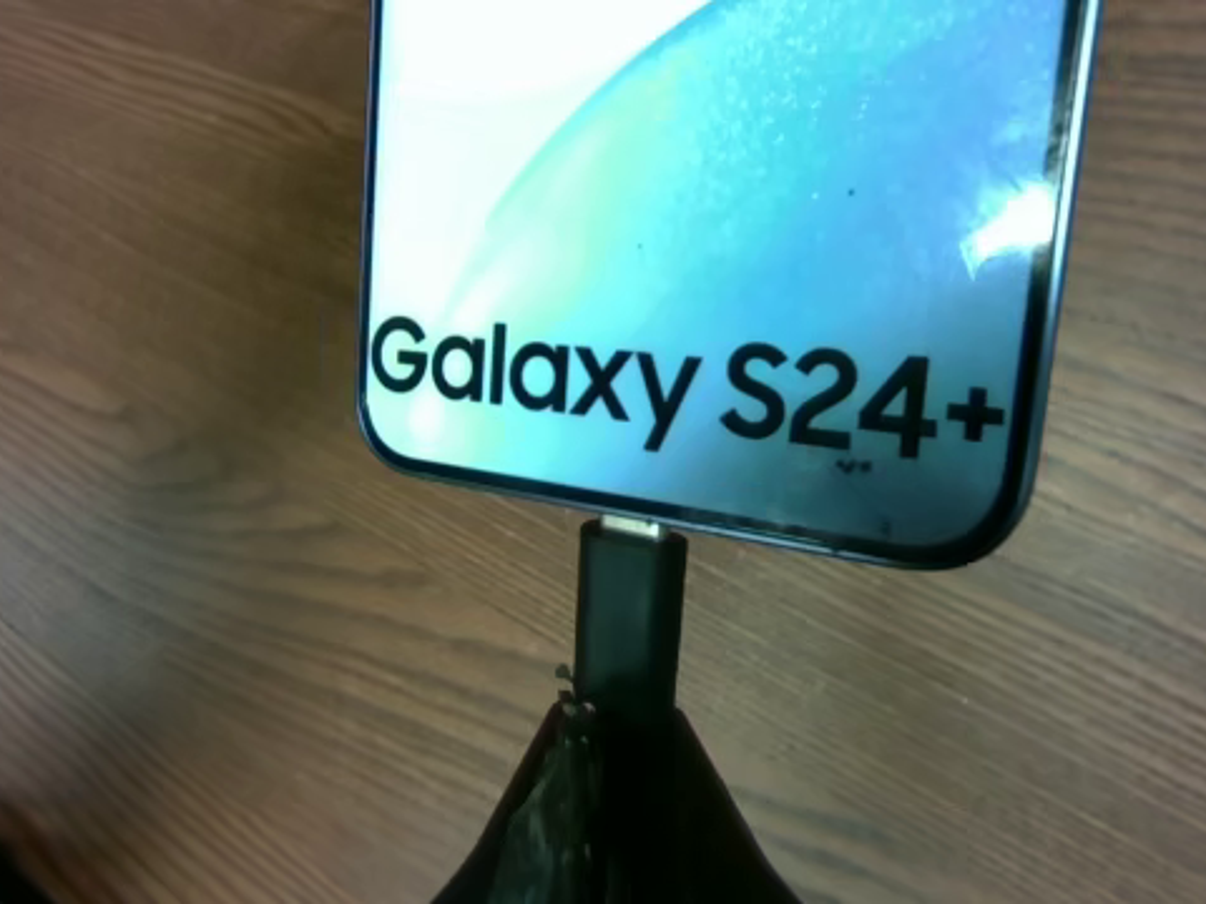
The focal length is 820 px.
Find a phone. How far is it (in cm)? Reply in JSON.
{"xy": [722, 197], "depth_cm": 7.2}
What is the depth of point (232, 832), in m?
0.325
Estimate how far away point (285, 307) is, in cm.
35.3
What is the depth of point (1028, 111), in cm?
6.4
